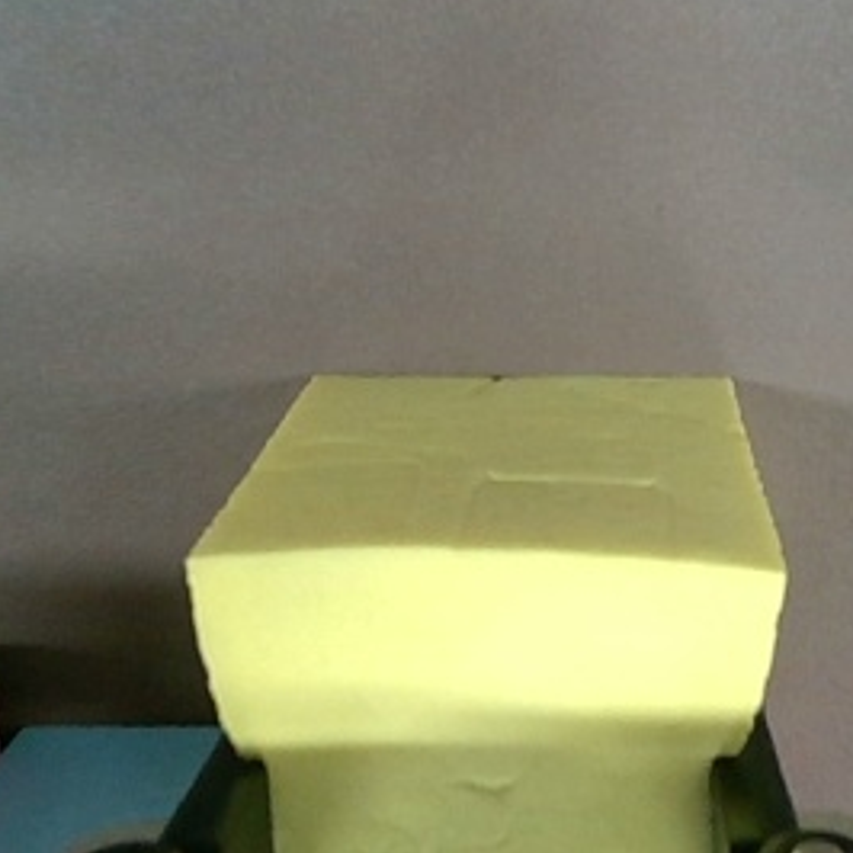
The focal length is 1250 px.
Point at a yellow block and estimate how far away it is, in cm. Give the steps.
Location: (485, 598)
Opposite edges: (219, 705), (758, 705)
Span in the image = 758 − 219 = 539 px
Real span ≈ 5.7 cm
Depth = focal length × real span / span in the image = 1250 × 5.7 / 539 = 13.2 cm
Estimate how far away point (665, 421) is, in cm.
16.5
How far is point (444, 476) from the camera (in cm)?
14.5
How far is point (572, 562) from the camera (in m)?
0.125
